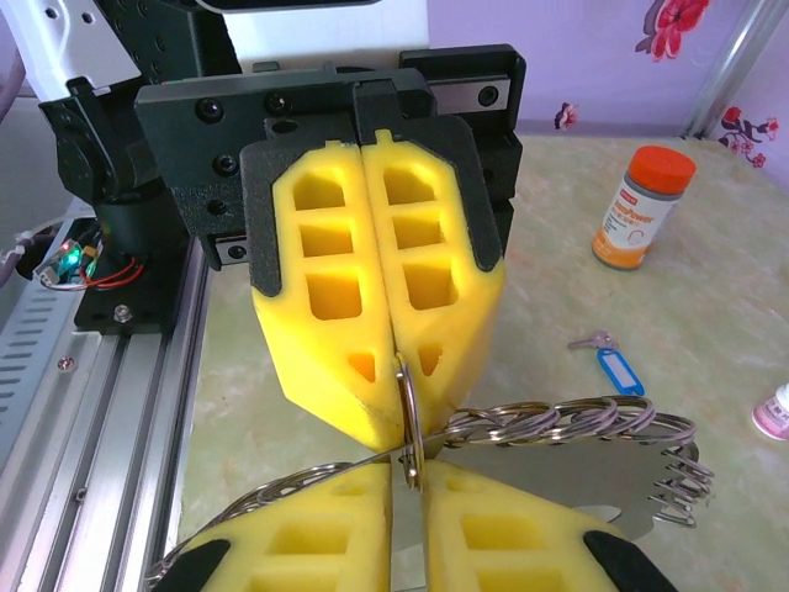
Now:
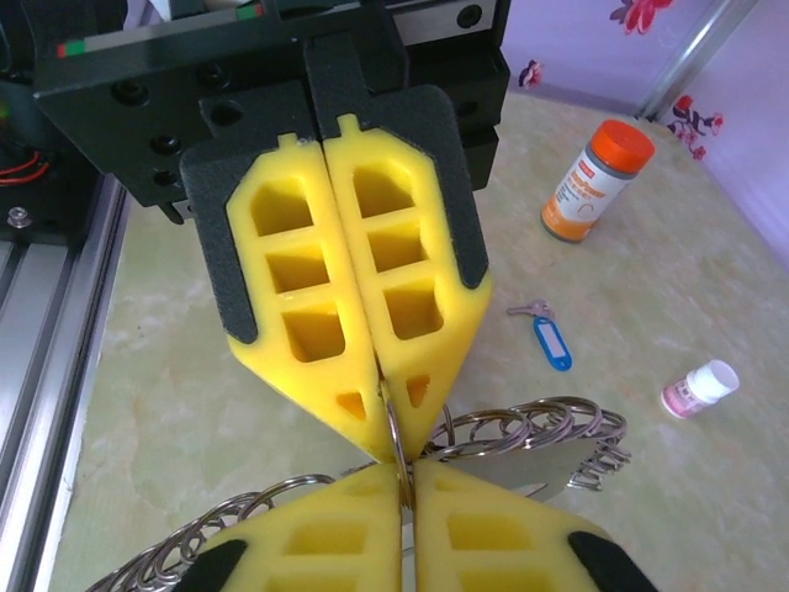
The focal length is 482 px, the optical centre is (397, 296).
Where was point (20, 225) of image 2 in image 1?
[123, 319]
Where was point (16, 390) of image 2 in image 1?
[125, 467]
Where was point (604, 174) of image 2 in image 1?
[648, 199]
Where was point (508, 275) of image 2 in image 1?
[566, 311]
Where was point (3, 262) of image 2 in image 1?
[111, 353]
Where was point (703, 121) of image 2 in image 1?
[756, 129]
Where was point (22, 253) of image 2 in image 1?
[126, 344]
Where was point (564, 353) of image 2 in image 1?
[634, 382]
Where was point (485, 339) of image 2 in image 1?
[548, 377]
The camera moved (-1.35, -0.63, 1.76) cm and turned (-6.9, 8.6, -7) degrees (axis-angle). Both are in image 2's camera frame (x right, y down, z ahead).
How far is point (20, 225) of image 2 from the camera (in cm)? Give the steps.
Match in image 1: (123, 319)
Lens distortion: small
Without the rotation = (123, 319) rotated by (6.9, -8.6, 7) degrees = (18, 218)
Parallax in y = 218 − 225 = -7 px, too small to triangulate
Estimated depth ≈ 30.3 cm
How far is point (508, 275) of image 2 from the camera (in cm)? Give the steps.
Match in image 1: (566, 311)
Lens distortion: small
Without the rotation = (566, 311) rotated by (6.9, -8.6, 7) degrees = (489, 269)
Parallax in x = 489 − 508 = -19 px
Pixels from centre = 489 − 397 = 92 px
Depth = (focal length × move right − pixels from centre × move ahead) / parallax = (482 × (-1.35) − 92 × 1.76) / (-19) = (-650.7 − 161.92) / (-19) = -812.62 / (-19) = 42.8 cm
